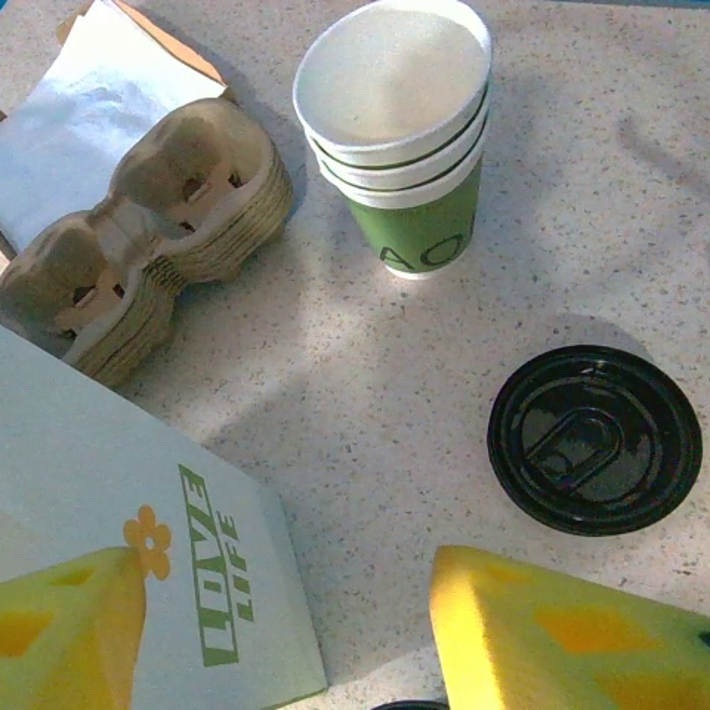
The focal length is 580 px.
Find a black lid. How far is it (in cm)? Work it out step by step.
Location: (595, 440)
Endpoints: (594, 346), (594, 534)
Span in pixels = 534 - 346 = 188 px
Real span ≈ 8.9 cm
Depth = focal length × real span / span in pixels = 580 × 8.9 / 188 = 27.5 cm
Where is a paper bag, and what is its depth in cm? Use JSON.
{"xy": [17, 469], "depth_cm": 14.2}
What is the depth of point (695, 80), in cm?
36.0
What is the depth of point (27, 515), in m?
0.139
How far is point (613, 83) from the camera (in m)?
0.378
